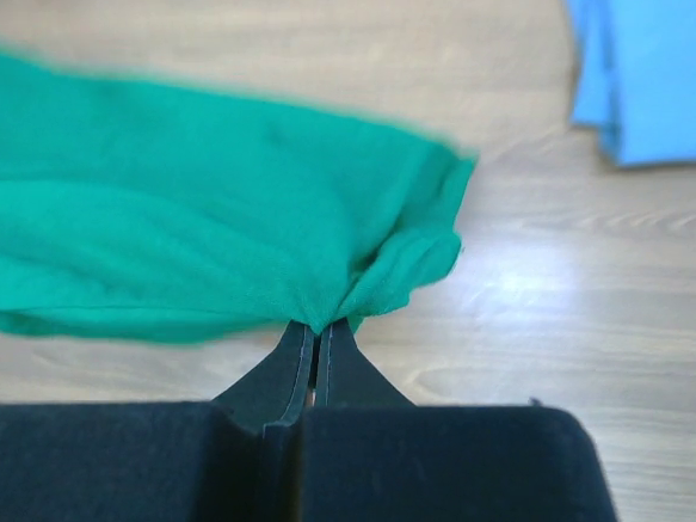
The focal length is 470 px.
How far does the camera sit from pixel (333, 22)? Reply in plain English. I'd estimate 46.2 cm.
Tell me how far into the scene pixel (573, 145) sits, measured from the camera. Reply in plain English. Roughly 42.0 cm from the viewpoint.
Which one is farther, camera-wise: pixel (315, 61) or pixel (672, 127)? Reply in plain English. Pixel (315, 61) is deeper.
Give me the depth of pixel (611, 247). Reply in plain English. Close to 40.6 cm.
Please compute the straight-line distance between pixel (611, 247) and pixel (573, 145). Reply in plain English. Estimated: 9.7 cm.
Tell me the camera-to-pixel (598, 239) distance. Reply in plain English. Looks like 40.8 cm.
